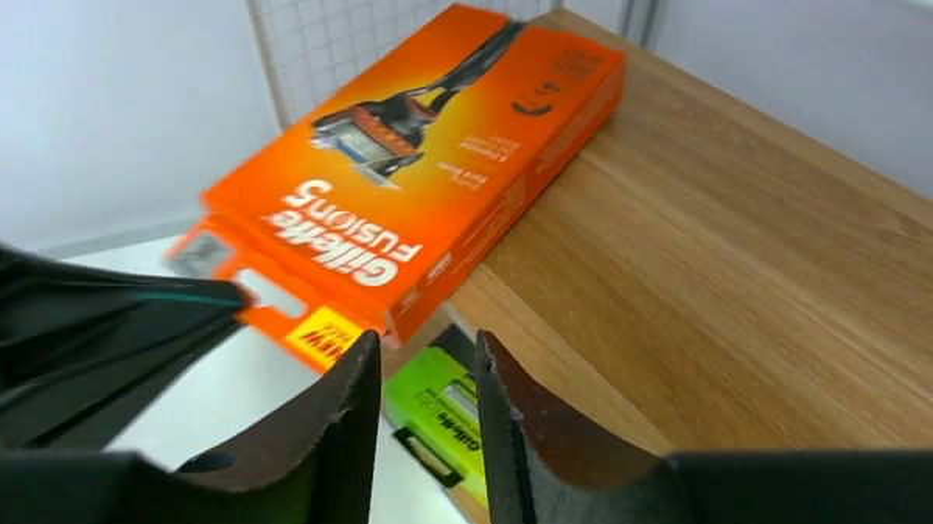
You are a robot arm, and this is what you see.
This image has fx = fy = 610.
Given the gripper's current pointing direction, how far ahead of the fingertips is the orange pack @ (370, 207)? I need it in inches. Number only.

3.3

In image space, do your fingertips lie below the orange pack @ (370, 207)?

yes

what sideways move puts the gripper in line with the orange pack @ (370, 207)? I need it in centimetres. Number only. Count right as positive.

-2.1

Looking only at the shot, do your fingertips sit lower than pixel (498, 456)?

no

